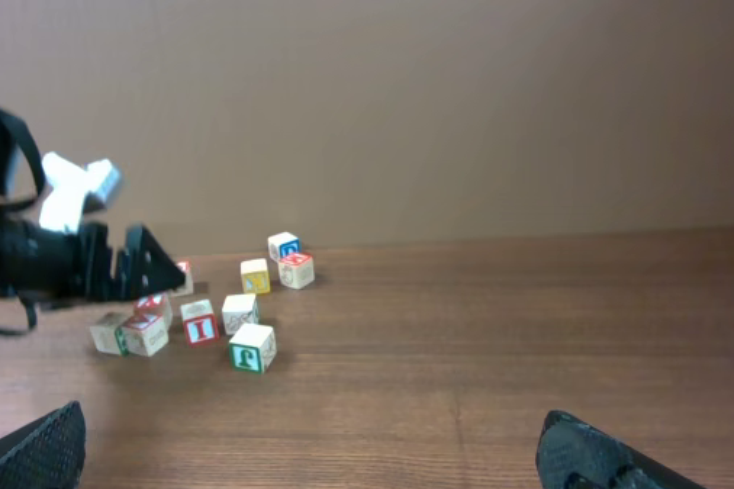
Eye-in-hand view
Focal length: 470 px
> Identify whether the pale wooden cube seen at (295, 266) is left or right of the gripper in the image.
Left
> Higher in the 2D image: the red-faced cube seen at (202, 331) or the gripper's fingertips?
The red-faced cube seen at (202, 331)
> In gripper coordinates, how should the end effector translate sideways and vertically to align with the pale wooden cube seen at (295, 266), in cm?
2.2 cm left; 15.6 cm down
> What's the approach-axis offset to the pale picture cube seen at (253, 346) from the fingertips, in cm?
About 26.1 cm
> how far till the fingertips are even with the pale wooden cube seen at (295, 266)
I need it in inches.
About 16.1 in
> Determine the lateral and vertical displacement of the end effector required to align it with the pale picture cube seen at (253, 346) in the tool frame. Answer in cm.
5.2 cm left; 16.1 cm down
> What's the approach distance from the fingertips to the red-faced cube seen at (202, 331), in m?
About 0.316 m
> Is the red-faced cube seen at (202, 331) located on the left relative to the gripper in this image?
Yes
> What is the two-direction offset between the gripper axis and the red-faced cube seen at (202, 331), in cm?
10.9 cm left; 18.3 cm down
